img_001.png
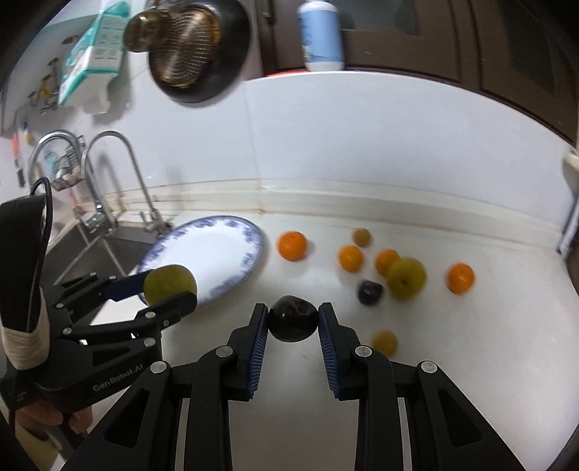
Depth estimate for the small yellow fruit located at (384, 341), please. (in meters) 0.178 meters
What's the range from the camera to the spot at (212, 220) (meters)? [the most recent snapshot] 0.391 meters
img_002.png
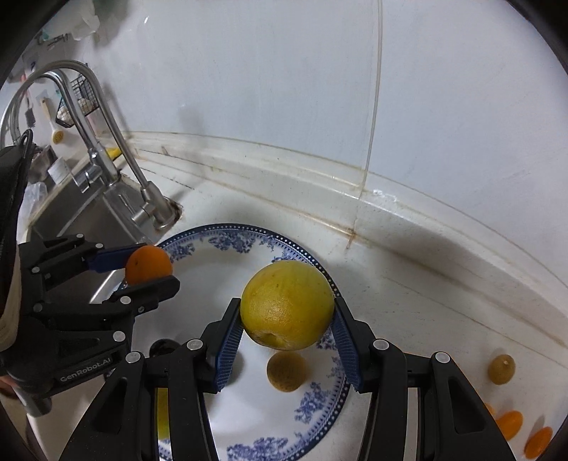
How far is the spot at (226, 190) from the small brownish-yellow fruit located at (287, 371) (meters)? 0.211 meters
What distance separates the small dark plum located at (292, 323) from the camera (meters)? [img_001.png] 0.107 meters
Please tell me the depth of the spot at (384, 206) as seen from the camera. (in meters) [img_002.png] 0.159 meters
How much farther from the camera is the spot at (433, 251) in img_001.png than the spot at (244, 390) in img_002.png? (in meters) 0.167 meters
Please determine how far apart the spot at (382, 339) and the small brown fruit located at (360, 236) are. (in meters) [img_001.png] 0.160 meters
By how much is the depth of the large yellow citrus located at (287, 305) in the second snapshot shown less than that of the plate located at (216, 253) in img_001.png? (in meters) 0.237 meters
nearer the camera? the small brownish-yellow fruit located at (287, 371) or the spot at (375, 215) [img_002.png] the small brownish-yellow fruit located at (287, 371)
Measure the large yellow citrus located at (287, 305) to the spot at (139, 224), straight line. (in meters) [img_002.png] 0.220 meters
